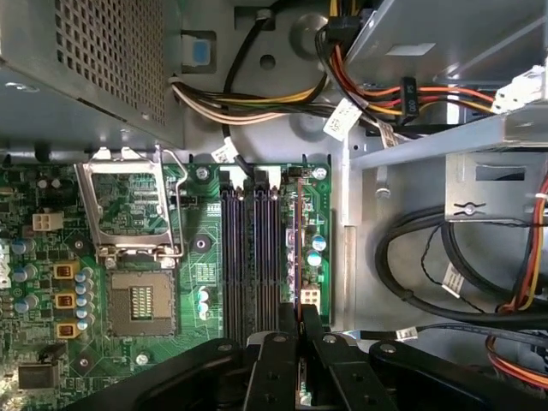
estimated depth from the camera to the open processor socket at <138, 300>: 21.1 cm.
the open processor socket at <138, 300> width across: 4.0 cm.
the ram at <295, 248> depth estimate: 20.5 cm.
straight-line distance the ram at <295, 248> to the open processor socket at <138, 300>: 10.4 cm.
